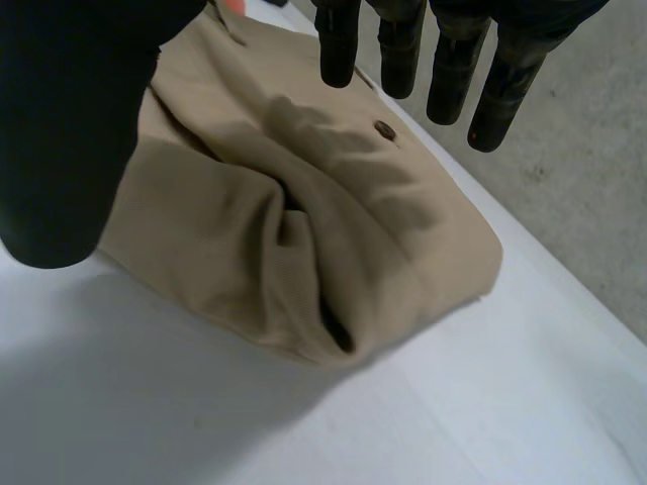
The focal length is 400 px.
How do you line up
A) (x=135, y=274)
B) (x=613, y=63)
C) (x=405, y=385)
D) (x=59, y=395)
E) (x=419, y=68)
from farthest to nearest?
1. (x=419, y=68)
2. (x=613, y=63)
3. (x=405, y=385)
4. (x=135, y=274)
5. (x=59, y=395)

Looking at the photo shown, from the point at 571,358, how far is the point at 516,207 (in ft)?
1.18

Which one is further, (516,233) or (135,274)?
(516,233)

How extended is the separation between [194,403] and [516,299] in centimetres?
32.3

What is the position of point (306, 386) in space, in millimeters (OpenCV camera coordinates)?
(-5, 56, 152)

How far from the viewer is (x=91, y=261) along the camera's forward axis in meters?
0.14

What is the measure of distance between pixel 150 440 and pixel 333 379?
7.5cm

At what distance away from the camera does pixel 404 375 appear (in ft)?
0.63

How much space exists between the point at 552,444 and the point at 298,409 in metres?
0.18

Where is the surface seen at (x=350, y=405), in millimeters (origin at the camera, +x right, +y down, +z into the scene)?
(12, 66, 159)

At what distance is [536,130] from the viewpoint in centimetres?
61.8

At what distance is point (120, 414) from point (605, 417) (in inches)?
13.37

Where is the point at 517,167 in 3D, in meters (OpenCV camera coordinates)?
(0.318, -0.116, 0.640)

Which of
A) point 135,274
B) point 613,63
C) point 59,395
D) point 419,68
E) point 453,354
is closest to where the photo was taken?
point 59,395

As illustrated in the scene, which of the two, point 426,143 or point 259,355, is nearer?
point 259,355

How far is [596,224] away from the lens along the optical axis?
23.25 inches

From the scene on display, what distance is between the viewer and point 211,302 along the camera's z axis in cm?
14.4

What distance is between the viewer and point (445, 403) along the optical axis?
195 mm

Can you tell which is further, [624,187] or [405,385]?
[624,187]

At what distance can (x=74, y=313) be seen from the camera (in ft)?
0.39

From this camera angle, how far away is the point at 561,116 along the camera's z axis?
0.60 metres

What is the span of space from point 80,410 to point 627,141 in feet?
2.29

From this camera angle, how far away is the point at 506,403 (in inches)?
9.03
